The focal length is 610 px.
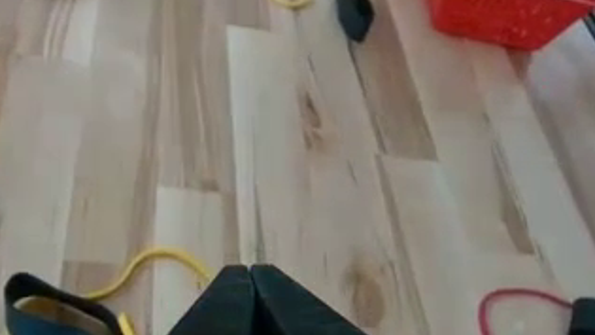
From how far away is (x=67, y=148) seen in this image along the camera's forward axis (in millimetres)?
317

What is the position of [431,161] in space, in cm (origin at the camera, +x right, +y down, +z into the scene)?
(8.1, -0.3, 39.9)

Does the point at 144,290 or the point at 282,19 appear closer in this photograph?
the point at 144,290

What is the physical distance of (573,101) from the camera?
487 mm

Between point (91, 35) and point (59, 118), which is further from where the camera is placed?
point (91, 35)

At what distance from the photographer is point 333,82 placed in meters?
0.42

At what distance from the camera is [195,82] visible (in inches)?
14.90

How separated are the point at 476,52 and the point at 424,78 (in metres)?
0.07

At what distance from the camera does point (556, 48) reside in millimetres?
528

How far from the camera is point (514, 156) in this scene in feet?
1.40

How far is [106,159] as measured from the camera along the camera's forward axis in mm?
321

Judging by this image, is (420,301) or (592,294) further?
(592,294)

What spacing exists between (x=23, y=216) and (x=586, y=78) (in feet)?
1.41

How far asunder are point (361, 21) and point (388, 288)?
20.1cm

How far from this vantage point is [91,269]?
0.28 metres

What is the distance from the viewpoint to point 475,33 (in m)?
0.49

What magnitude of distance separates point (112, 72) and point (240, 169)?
0.10 m

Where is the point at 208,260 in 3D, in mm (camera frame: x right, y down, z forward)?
(-45, 46, 303)

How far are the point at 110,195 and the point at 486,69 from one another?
30.3 cm

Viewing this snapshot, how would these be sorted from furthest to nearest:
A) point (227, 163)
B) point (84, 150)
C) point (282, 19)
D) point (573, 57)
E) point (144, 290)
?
point (573, 57) > point (282, 19) > point (227, 163) > point (84, 150) > point (144, 290)

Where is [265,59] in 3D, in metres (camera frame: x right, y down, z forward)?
(-0.023, -0.071, 0.411)

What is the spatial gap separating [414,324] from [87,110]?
0.21m

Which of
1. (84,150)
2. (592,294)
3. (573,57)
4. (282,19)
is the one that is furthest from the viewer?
(573,57)
